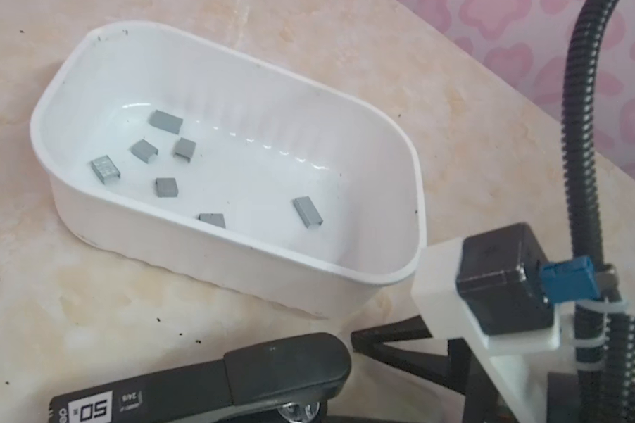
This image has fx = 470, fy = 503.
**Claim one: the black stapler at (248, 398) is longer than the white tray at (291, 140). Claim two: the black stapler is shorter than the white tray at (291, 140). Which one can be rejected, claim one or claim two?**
claim one

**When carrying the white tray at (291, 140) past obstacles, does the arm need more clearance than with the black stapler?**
yes

